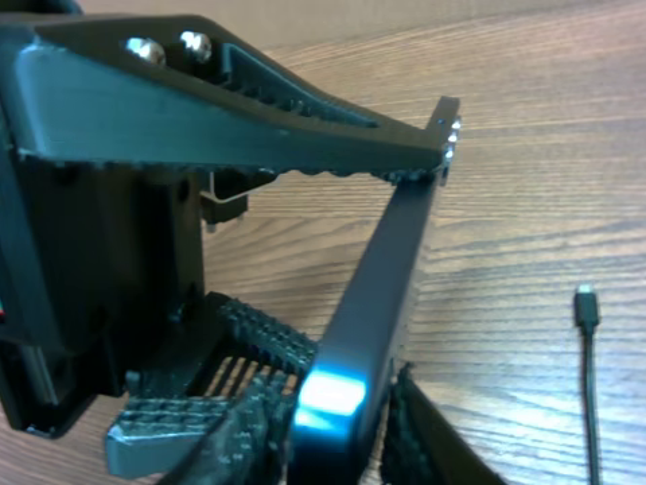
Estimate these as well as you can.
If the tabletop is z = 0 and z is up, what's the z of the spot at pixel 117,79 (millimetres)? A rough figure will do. Its height is 240 mm.
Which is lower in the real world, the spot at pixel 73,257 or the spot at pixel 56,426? It's the spot at pixel 56,426.
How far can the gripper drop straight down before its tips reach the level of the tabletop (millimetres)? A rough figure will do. The tips are 177 mm up.
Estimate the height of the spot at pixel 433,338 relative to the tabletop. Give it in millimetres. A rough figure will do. It's 0 mm up.
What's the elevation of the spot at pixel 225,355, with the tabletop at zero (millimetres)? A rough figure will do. It's 136 mm up.
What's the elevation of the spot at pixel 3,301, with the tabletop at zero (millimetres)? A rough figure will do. Its height is 210 mm.
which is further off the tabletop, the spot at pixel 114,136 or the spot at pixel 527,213 The spot at pixel 114,136 is higher.
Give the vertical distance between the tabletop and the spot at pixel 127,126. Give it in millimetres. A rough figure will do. Its height is 233 mm.
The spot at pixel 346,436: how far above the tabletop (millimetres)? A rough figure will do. It's 220 mm up.
